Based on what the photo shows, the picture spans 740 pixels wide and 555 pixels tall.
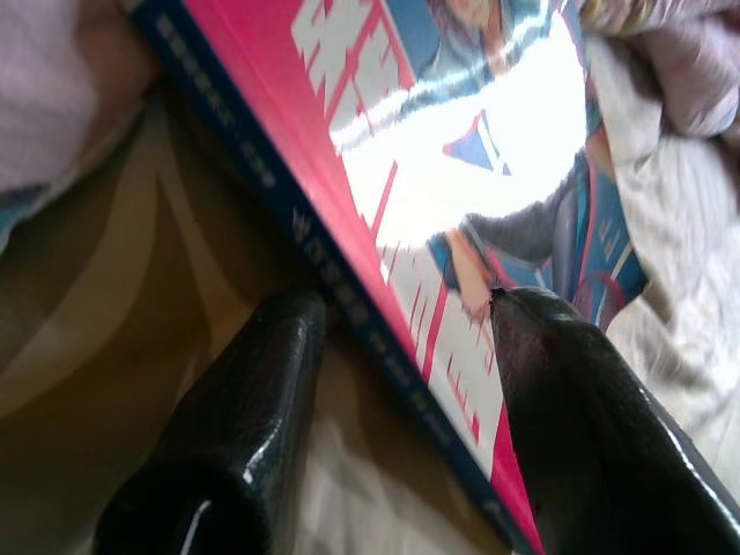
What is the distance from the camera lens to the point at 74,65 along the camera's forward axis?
0.235 ft

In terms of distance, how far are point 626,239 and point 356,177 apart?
0.190 meters

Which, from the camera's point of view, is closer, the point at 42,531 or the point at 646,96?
the point at 42,531

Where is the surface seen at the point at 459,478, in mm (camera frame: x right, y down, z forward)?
(24, 53, 120)

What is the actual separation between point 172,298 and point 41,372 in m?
0.025

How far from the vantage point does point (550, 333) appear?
7.3cm

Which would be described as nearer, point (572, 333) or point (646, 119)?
point (572, 333)

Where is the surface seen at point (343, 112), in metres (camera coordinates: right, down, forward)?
(-0.005, -0.035, 0.101)

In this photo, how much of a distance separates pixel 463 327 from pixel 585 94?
13.8cm

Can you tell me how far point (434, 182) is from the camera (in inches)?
4.89

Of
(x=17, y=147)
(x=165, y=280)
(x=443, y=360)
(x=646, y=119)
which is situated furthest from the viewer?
(x=646, y=119)

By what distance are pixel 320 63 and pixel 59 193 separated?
0.055 metres

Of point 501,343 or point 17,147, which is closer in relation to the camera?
point 17,147

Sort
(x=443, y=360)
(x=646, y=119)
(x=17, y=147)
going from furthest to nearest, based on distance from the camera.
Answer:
(x=646, y=119)
(x=443, y=360)
(x=17, y=147)

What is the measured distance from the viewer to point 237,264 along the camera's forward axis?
0.322 feet

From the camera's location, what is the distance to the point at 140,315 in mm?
89

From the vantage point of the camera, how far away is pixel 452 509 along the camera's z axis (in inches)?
4.76

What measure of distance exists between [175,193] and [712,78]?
1.448 ft

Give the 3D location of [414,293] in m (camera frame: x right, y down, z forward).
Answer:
(0.011, 0.005, 0.108)

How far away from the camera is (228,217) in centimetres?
9.7

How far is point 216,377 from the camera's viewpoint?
6.4 centimetres

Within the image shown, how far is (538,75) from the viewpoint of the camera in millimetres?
170
